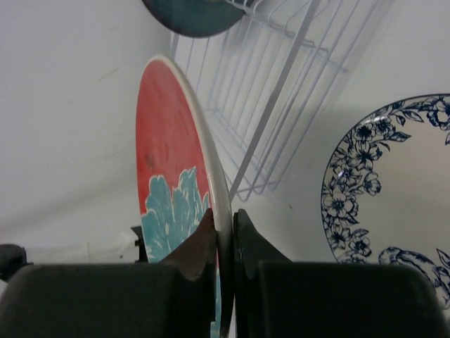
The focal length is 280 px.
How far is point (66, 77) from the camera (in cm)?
78.4
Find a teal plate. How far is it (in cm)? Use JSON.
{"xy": [190, 17], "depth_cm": 38.9}
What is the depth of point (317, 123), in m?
0.365
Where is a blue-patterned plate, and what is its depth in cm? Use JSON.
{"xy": [387, 184], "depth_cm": 28.3}
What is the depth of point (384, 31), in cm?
28.5
